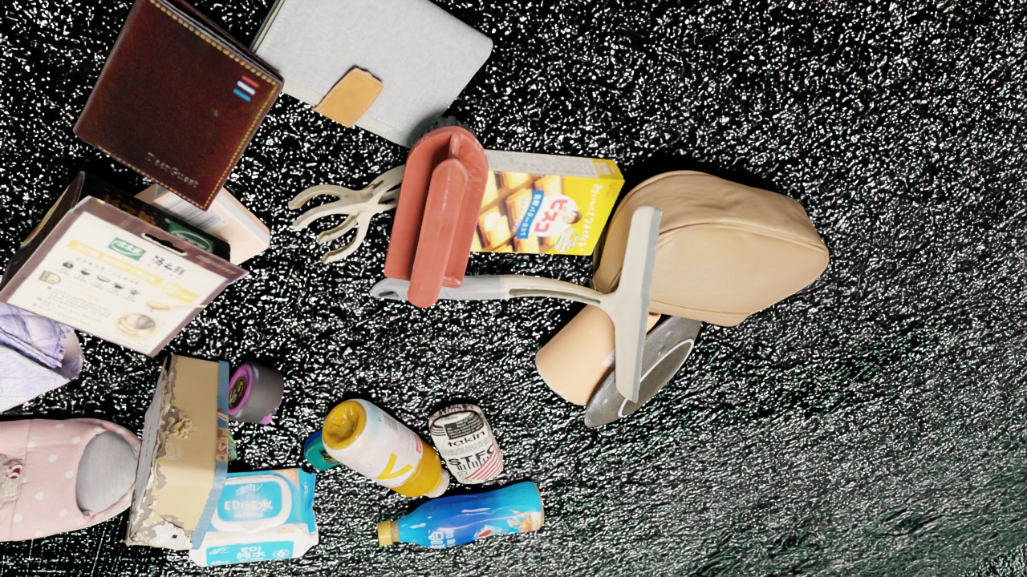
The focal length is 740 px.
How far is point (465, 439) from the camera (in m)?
0.84
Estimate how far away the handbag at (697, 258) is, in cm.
66.5
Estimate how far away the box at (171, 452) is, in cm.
63.2
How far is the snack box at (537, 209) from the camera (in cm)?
61.5
